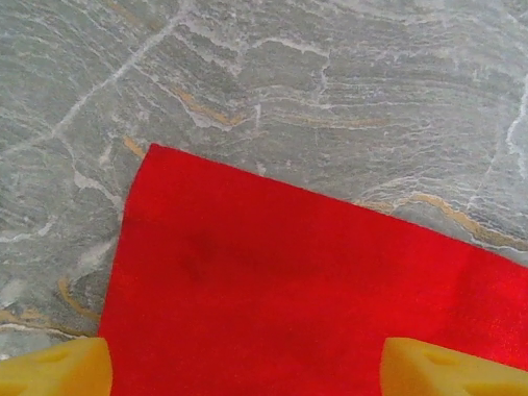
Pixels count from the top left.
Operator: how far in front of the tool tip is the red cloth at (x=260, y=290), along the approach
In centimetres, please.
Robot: 2.4 cm
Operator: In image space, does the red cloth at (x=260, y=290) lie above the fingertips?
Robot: yes
